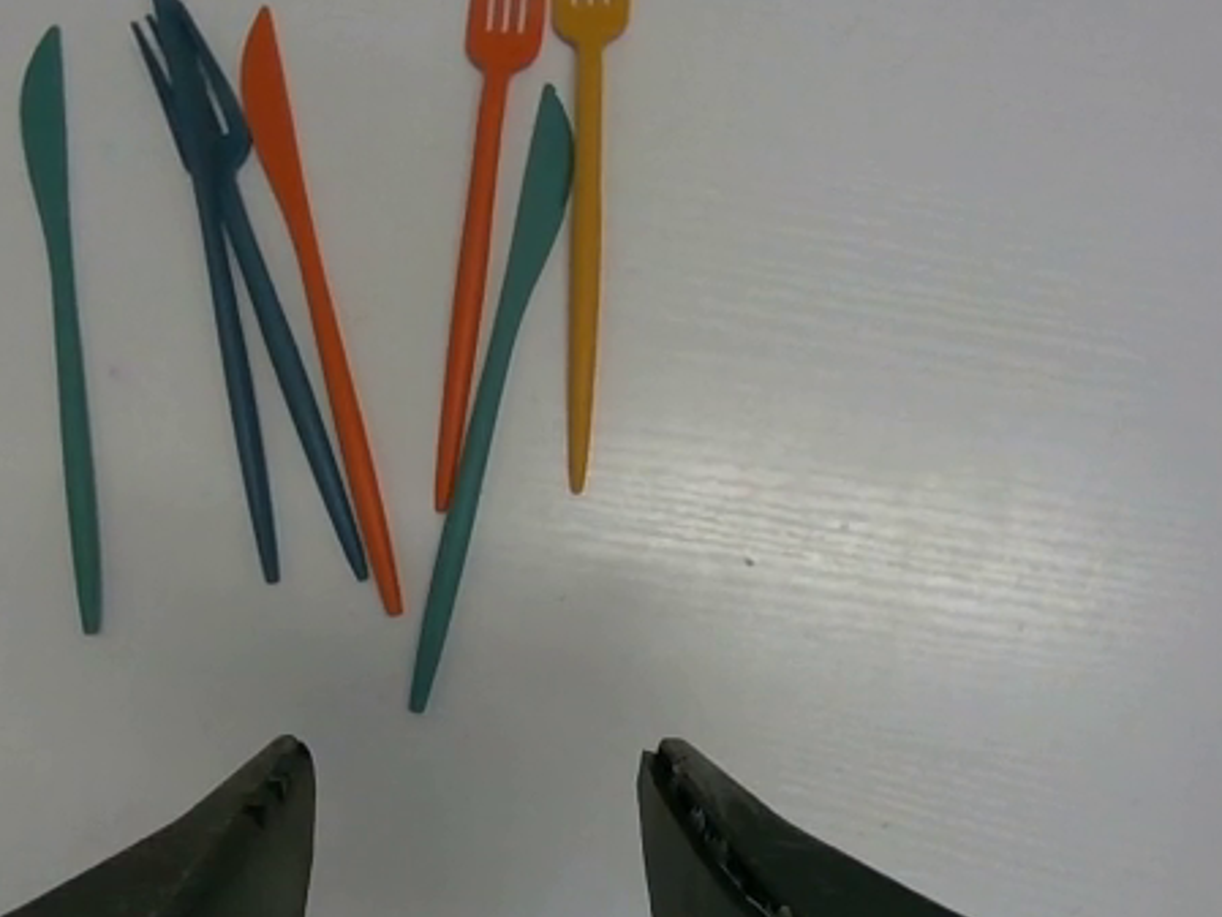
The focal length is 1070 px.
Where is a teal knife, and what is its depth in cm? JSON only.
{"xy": [63, 341], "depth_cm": 32.8}
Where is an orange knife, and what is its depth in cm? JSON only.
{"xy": [319, 289], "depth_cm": 32.0}
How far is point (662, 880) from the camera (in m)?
0.128
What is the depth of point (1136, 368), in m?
0.298
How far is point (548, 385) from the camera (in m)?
0.315
